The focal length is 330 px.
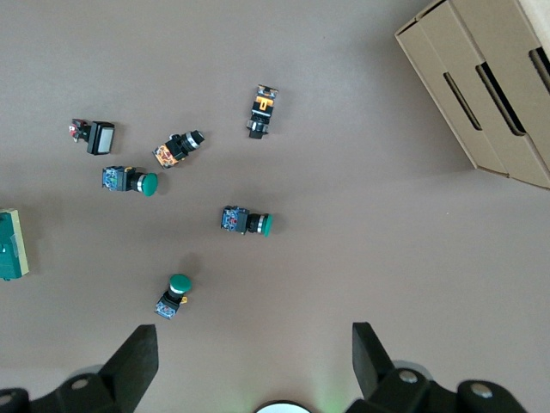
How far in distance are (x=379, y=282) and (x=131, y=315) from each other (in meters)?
0.459

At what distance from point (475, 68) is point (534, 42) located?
0.091 metres

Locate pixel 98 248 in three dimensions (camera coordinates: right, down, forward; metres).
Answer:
(-0.316, 0.071, 0.585)

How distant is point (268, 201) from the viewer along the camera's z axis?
0.548m

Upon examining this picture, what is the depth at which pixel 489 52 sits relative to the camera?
308 millimetres

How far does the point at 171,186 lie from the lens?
0.548 metres

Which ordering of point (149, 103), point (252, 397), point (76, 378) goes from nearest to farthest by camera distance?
point (76, 378)
point (149, 103)
point (252, 397)

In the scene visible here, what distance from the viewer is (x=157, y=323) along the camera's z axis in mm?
623

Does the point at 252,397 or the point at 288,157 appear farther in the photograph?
the point at 252,397

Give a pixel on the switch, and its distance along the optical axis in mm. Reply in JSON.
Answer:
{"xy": [117, 178], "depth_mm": 519}

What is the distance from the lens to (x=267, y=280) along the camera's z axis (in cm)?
58.9

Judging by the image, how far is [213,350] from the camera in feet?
2.082

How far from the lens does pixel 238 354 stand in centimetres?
63.4

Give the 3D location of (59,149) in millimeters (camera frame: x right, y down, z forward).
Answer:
(-356, -96, 539)

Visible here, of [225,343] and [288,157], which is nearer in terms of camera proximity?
[288,157]

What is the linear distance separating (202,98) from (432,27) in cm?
32.2

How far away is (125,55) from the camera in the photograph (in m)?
0.496

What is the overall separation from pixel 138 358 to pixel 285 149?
0.428 metres
